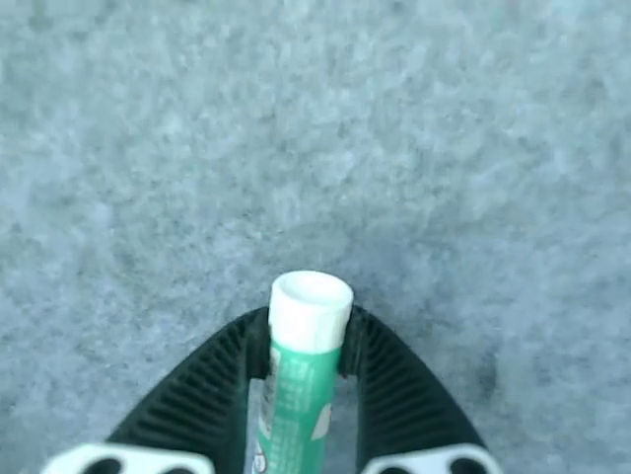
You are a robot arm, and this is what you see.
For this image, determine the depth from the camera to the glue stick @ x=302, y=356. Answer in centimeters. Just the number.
11
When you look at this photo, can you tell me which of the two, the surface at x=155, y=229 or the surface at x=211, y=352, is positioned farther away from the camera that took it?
surface at x=155, y=229
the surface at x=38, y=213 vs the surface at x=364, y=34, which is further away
surface at x=38, y=213
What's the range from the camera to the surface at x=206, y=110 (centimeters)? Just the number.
13
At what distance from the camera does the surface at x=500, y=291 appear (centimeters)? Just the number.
14
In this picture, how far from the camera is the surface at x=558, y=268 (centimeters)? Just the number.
14
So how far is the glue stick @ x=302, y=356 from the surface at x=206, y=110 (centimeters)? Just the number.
7
